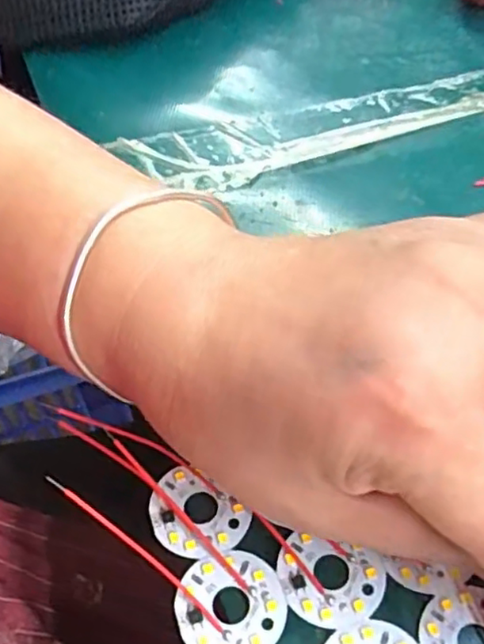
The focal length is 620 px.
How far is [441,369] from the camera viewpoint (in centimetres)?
12.3

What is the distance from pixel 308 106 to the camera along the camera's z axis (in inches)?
13.20

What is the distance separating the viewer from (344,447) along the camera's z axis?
12.9 cm

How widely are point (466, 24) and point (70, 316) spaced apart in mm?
326

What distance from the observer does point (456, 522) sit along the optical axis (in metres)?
0.129

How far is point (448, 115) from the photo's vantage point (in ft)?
1.076

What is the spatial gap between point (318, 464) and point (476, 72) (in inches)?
11.74

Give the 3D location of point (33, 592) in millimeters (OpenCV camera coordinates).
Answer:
(-96, 126, 271)

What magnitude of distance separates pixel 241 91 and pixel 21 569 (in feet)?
0.881

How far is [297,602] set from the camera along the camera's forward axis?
0.170 meters

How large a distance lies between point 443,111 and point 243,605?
0.267 m

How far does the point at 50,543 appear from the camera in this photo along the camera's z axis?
0.925 ft

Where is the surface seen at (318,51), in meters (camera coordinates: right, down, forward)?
(0.043, -0.151, 0.372)

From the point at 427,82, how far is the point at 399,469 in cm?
28.2

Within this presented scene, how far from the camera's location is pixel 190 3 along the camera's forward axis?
37.9 cm

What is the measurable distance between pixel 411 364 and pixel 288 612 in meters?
0.090

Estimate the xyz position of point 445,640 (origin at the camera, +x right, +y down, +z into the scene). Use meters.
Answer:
(0.057, 0.090, 0.163)

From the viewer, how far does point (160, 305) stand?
0.169 m
